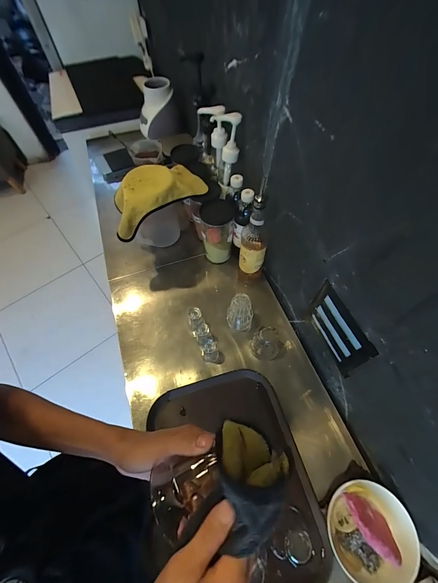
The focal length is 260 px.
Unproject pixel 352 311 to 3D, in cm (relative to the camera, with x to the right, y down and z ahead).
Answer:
(23.1, 3.5, 44.7)

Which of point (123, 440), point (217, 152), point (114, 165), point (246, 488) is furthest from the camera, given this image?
point (114, 165)

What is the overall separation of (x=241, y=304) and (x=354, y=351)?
0.279 meters

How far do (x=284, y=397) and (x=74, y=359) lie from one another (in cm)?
133.5

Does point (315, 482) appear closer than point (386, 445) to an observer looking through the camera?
No

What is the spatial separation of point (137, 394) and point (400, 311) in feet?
1.891

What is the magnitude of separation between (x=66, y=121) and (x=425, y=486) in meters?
1.551

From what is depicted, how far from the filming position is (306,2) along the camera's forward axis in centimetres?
33.4

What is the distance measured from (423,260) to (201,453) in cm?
31.8

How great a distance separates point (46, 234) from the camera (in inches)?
79.04

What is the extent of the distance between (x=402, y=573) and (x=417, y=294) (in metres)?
0.478

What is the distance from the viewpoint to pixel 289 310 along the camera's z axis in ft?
2.360

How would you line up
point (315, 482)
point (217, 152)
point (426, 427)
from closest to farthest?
point (426, 427), point (315, 482), point (217, 152)

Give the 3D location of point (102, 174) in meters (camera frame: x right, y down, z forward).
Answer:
(-0.462, -0.465, 1.025)

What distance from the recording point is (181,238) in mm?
898

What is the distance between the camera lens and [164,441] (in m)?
0.271

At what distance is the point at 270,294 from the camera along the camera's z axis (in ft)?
2.543

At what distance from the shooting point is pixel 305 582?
1.520ft

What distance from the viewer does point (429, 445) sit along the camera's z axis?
37.6cm

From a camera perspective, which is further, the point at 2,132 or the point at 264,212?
the point at 2,132

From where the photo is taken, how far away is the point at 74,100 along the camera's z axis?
1.327 m

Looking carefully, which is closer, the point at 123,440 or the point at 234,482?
the point at 234,482

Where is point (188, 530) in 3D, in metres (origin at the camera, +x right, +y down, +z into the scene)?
(-0.026, 0.202, 0.219)
